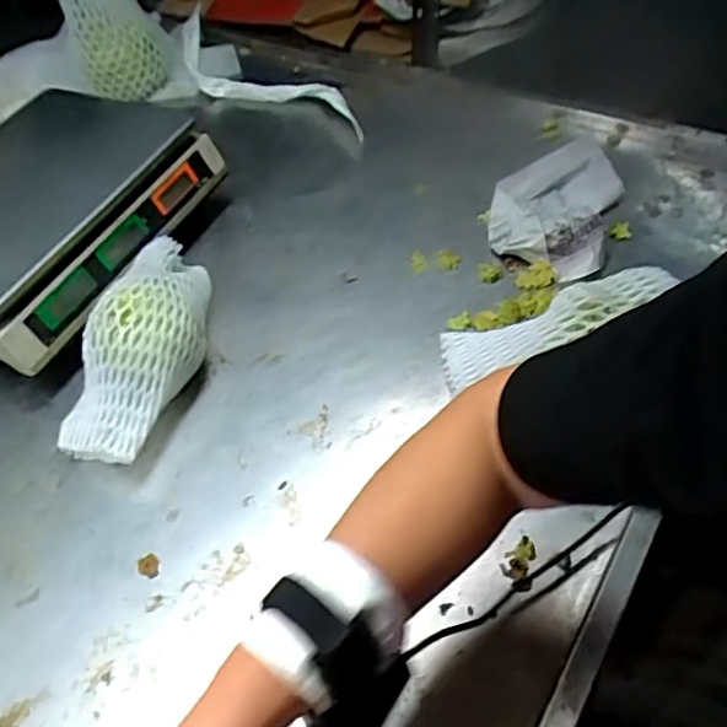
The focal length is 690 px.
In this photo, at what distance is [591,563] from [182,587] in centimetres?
31.1

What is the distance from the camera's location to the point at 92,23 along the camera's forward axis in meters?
0.927

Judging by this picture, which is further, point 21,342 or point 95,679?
point 21,342

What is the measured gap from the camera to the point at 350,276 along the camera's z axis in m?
0.720

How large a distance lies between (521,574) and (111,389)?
0.366 m

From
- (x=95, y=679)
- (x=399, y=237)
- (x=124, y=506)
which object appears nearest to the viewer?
(x=95, y=679)

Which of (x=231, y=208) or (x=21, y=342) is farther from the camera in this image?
(x=231, y=208)

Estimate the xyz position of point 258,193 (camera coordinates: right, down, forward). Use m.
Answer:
(-0.121, -0.196, 0.794)

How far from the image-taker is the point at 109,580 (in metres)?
0.545

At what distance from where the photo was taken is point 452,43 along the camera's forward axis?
3.636 ft

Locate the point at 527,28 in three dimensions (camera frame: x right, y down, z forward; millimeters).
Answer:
(290, -593, 1219)

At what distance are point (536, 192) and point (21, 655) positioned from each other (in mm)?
647

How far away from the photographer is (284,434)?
61.2 centimetres

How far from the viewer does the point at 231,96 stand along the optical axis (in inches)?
38.71

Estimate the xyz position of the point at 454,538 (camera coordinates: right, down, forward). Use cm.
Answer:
(4.9, 9.4, 36.9)

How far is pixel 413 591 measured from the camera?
0.363 metres

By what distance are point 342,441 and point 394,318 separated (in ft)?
0.489

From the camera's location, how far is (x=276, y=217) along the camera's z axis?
771mm

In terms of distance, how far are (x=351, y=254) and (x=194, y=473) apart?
11.42 inches

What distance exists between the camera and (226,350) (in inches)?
26.67

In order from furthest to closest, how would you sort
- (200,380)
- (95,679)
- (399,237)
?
(399,237) > (200,380) > (95,679)

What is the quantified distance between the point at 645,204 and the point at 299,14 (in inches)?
33.07

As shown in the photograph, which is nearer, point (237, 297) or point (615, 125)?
point (237, 297)
